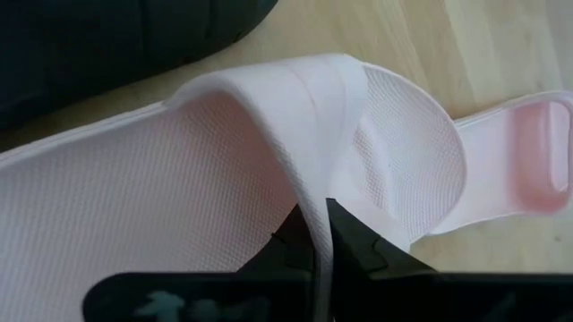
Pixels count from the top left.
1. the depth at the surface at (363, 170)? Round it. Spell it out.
Fifteen centimetres.
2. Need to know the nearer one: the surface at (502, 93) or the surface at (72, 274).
The surface at (72, 274).
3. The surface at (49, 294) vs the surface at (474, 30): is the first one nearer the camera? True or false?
True.
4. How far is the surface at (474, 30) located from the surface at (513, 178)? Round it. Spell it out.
Thirteen centimetres.
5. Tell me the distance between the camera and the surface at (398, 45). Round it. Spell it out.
Twenty-two centimetres.
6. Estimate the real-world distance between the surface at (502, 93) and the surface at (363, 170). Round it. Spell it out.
Twenty-one centimetres.
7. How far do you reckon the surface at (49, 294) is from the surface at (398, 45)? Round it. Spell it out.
Twenty-five centimetres.
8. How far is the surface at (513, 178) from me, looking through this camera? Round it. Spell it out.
Twenty-four centimetres.
